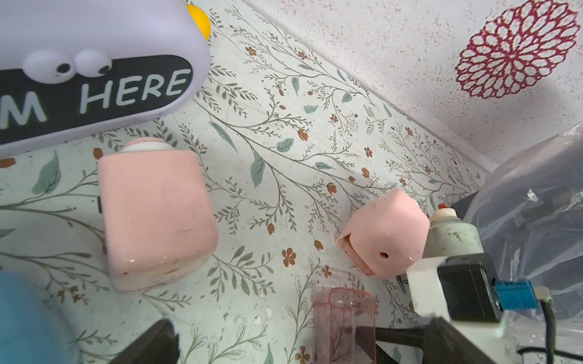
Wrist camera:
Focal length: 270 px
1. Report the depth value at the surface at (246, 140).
28.6 centimeters.
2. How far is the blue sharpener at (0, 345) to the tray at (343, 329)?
22.5 centimeters.
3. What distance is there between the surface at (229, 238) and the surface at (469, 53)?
48.0 centimeters.
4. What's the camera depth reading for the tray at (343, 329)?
24.9 centimeters.
